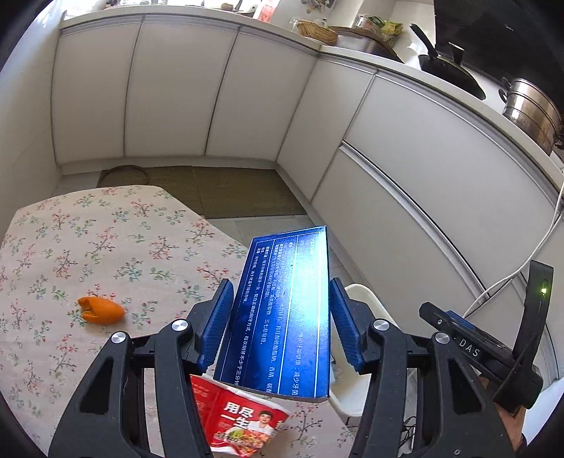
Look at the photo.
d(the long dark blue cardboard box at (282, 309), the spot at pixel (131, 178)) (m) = 1.02
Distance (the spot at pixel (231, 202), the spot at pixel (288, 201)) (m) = 0.30
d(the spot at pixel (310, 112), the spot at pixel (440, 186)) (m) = 0.67
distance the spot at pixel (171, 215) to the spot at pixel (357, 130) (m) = 0.66
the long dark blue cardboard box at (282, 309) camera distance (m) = 0.10
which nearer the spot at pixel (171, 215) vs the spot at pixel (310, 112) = spot at pixel (171, 215)
